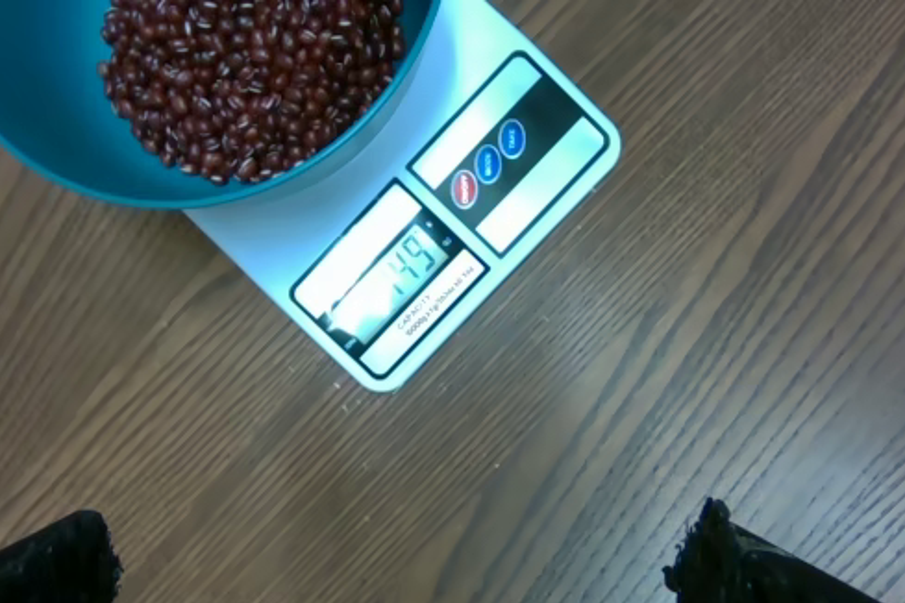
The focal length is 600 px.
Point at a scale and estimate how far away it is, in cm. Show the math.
Pixel: (380, 248)
Endpoints: (284, 308), (540, 52)
Size in pixels = sqrt((540 - 284)^2 + (308 - 52)^2) = 362 px
Physical size ≈ 15.2 cm
Distance = focal length * physical size / size in pixels = 600 * 15.2 / 362 = 25.2 cm
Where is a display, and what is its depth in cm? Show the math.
Pixel: (417, 258)
Endpoints: (343, 330), (432, 241)
Size in pixels = sqrt((432 - 343)^2 + (330 - 241)^2) = 126 px
Physical size ≈ 5.3 cm
Distance = focal length * physical size / size in pixels = 600 * 5.3 / 126 = 25.2 cm
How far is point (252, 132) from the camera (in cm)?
22.6
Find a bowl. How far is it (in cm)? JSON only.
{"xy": [23, 49], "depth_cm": 21.5}
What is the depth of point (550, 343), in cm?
26.5
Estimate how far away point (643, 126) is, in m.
0.262
